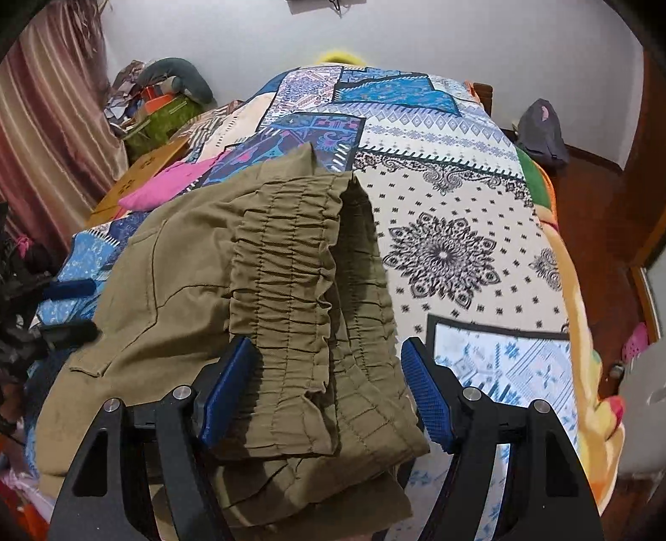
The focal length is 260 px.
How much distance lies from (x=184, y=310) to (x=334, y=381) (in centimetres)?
7.8

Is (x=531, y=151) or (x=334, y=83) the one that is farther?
(x=531, y=151)

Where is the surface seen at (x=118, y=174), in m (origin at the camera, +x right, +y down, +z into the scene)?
(-1.451, -0.674, 1.235)

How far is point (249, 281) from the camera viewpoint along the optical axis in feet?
0.372

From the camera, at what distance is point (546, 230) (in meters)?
0.210

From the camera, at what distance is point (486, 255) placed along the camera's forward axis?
0.665ft

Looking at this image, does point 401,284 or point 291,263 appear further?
point 401,284

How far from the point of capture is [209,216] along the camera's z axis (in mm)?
135

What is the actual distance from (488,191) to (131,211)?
25.90 inches

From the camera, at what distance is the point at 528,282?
0.583ft

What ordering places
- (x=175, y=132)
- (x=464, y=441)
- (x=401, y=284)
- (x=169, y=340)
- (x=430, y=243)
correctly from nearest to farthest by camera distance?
(x=464, y=441) < (x=169, y=340) < (x=401, y=284) < (x=430, y=243) < (x=175, y=132)

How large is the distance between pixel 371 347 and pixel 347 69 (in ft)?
2.529

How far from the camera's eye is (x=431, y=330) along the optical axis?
6.63 inches

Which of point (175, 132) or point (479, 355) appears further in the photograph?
point (175, 132)

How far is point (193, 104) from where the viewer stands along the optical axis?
1349 millimetres

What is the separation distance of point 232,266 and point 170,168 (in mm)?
519

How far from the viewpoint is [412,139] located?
0.983 feet

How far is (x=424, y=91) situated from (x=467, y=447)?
51.9 cm

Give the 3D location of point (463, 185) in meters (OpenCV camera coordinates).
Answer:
(0.149, -0.098, 0.260)

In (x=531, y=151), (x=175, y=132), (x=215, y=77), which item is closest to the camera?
(x=531, y=151)

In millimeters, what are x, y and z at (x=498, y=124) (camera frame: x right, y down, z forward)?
(1026, -907, 1182)

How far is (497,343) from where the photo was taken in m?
0.155

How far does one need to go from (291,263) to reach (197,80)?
6.098 feet
